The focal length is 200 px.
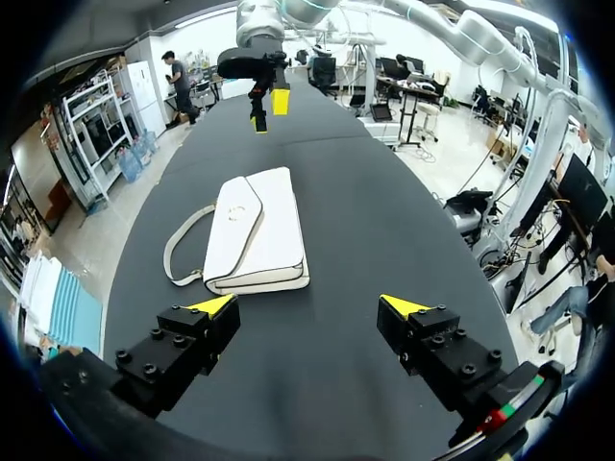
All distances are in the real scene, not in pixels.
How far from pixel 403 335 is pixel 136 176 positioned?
11.469 feet

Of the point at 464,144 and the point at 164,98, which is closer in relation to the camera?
the point at 464,144

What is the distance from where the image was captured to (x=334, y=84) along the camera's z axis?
13.556ft

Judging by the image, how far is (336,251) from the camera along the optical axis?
0.991 feet

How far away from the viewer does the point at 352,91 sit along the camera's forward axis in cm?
419.8

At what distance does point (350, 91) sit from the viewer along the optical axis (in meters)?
4.198

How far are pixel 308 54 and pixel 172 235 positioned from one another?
5.442m

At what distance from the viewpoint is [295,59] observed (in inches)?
147.57

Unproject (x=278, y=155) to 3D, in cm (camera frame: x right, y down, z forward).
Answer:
(-7.6, -19.0, 50.3)

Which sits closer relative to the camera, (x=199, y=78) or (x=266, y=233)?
(x=266, y=233)

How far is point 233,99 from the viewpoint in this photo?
113.3 cm

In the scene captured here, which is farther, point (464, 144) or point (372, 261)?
point (464, 144)

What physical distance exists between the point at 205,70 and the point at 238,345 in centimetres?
559.7

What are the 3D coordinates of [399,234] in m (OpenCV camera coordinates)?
(0.152, 0.011, 0.314)

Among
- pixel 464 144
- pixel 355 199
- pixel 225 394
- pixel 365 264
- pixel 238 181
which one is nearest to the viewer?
pixel 225 394

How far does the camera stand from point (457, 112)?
375.6 cm

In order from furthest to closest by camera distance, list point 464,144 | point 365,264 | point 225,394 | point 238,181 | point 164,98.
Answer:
point 164,98 > point 464,144 > point 238,181 > point 365,264 > point 225,394

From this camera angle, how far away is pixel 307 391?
176 millimetres

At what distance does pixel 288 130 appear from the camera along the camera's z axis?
61.8 cm

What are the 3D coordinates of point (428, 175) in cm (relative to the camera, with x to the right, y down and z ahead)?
(121.3, -53.3, 174.1)

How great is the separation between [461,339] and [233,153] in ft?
2.026

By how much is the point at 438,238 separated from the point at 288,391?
1.071 ft

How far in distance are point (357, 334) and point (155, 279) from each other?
33.7cm
